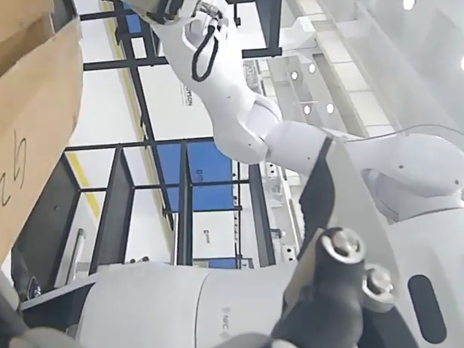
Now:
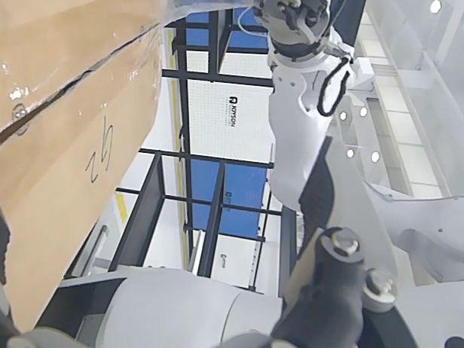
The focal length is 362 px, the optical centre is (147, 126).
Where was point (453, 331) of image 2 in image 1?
[413, 269]
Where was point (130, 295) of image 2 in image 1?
[105, 297]
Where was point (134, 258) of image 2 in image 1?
[114, 255]
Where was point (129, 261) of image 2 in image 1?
[109, 259]
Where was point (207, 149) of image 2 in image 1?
[168, 133]
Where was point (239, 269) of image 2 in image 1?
[223, 241]
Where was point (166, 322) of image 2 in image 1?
[141, 319]
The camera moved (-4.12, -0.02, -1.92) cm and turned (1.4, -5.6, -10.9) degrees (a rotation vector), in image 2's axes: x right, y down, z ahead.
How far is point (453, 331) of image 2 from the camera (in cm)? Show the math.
Same point in image 1: (413, 269)
Lens distortion: too large to triangulate
Depth ≈ 37.2 cm
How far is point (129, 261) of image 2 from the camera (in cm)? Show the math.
Same point in image 1: (109, 259)
Lens distortion: small
Corrected for the turn = (109, 259) rotated by (-1.4, 5.6, 10.9) degrees = (119, 262)
Shift in x = 119 - 129 = -10 px
Pixels from centre = 119 - 147 = -28 px
Depth = (focal length × move right - pixels from centre × move ahead) / shift = (362 × (-4.12) - (-28) × (-1.92)) / (-10) = (-1491.44 - 53.76) / (-10) = -1545.2 / (-10) = 154.5 cm
